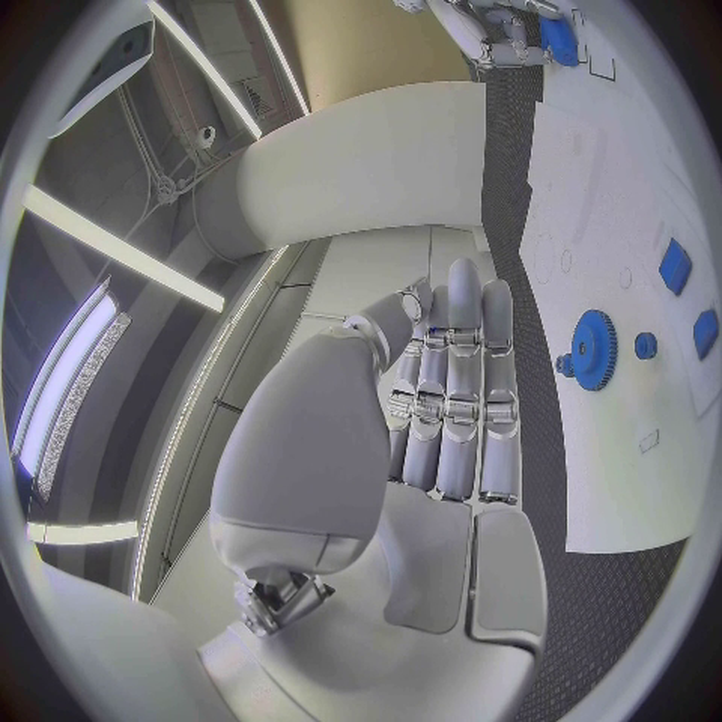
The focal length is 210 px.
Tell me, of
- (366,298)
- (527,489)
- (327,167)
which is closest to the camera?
(527,489)

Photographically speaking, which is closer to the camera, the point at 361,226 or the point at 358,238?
the point at 361,226

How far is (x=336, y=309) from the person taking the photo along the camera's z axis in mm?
1375

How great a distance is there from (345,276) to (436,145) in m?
0.961

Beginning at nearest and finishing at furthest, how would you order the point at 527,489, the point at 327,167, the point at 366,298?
1. the point at 527,489
2. the point at 327,167
3. the point at 366,298

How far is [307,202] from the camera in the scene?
3.786 feet

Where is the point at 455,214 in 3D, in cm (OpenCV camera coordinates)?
(50.6, -66.6, 97.1)

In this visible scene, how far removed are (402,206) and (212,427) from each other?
6.392 feet

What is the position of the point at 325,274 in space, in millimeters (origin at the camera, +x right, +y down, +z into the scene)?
(-315, -568, 1574)

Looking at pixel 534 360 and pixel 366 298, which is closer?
pixel 534 360

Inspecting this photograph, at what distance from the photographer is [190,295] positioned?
1.026 meters

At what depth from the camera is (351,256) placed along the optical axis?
1.587m

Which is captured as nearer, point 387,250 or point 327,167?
point 327,167

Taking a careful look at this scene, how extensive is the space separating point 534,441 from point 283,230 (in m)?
1.682

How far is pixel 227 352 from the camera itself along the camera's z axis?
1624 mm

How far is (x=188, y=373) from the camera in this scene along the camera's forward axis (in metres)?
1.160

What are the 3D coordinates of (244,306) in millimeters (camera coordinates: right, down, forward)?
(-1085, -407, 1635)

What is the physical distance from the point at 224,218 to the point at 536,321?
203.8 centimetres

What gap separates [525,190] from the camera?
0.252m

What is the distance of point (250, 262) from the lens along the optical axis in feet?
5.878

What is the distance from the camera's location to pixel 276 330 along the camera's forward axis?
180.2 cm

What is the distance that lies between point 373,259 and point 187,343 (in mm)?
1638

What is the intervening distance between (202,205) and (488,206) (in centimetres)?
208.4
